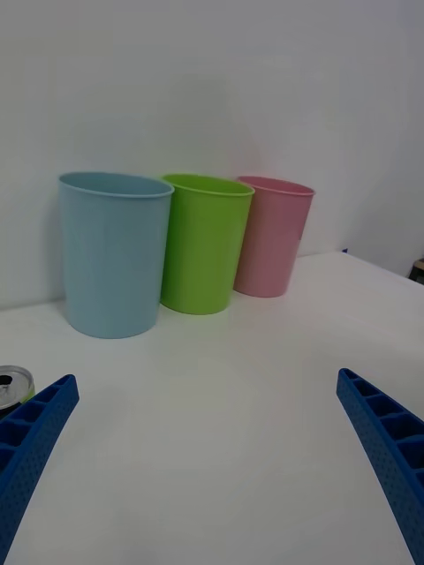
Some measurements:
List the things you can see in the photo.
A light blue bin, a green bin, a pink bin, part of a drink can, a dark object at the right edge, a white surface, a white wall and two blue gripper fingers.
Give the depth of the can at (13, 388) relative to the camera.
28.7 cm
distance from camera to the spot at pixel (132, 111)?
55.6 cm
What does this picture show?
Three plastic bins in different colours stand in a row on a white surface against a white wall, seen between two blue gripper fingers.
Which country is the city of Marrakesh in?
Marrakesh is in Morocco.
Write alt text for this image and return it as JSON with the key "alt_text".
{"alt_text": "Blue, green and pink bins lined up on a white table, with blue gripper fingers in the foreground"}
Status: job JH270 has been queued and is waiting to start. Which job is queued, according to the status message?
Job JH270
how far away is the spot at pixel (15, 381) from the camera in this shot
29.4 cm
